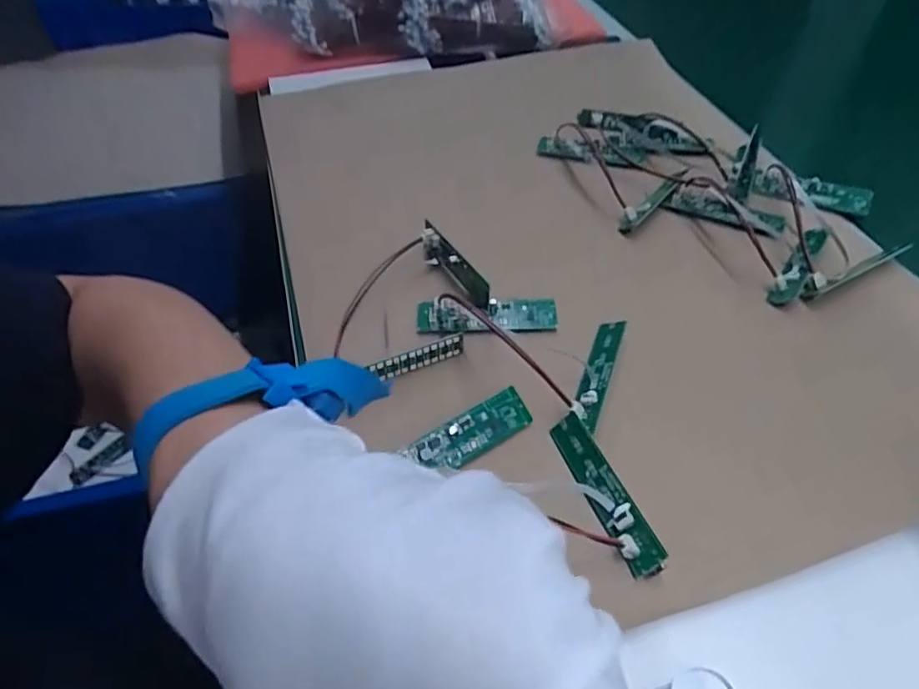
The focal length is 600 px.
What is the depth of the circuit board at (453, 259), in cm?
37.0
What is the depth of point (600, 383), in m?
0.325
